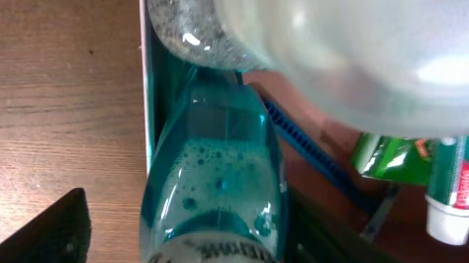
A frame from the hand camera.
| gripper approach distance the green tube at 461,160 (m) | 0.057 |
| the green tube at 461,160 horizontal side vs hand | right |
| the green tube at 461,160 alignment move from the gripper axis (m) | 0.138 right, then 0.029 down |
